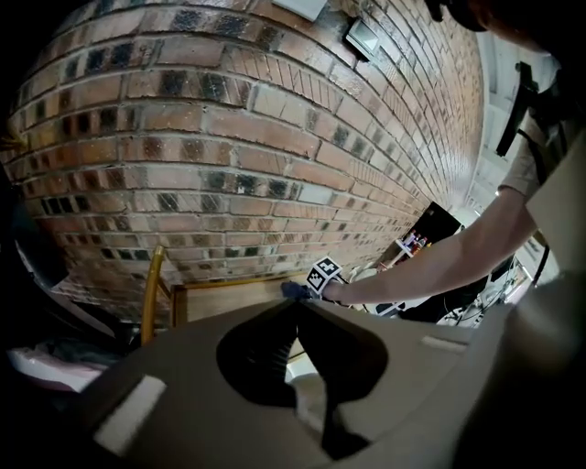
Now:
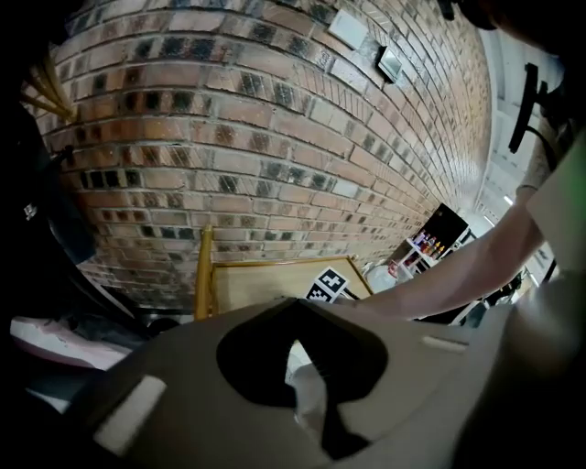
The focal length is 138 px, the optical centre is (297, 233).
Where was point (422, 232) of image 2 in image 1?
[412, 232]
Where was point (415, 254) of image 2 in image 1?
[405, 255]
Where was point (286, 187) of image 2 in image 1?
[236, 199]
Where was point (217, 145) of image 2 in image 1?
[147, 160]
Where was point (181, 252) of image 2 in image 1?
[142, 272]
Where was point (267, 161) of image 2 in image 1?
[207, 171]
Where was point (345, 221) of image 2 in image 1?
[321, 230]
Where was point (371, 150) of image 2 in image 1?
[344, 146]
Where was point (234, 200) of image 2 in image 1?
[180, 218]
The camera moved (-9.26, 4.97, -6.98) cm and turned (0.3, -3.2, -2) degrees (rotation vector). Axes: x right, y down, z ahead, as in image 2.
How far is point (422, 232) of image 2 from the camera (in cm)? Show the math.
In image 1: (412, 232)
Lens distortion: too large to triangulate
Depth by eye: about 111.1 cm
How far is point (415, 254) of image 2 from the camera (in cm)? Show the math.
In image 1: (405, 255)
Lens distortion: too large to triangulate
Depth by eye: about 117.4 cm
